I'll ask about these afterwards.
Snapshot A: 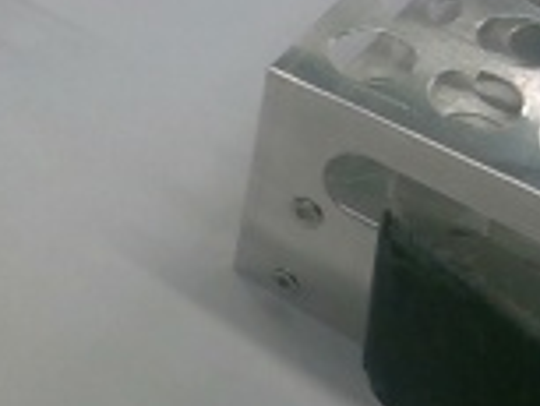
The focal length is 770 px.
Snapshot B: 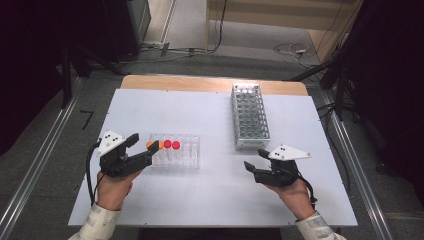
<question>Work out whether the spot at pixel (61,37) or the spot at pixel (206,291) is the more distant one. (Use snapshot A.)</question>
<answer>spot at pixel (61,37)</answer>
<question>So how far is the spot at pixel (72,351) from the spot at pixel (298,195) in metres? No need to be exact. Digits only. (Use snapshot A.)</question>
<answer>0.07</answer>
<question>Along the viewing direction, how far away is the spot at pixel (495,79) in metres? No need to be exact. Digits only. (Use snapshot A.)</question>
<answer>0.18</answer>
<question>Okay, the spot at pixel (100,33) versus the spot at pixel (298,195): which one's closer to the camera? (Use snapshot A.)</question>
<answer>spot at pixel (298,195)</answer>
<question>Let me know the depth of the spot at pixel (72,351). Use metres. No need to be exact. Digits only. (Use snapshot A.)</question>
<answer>0.20</answer>
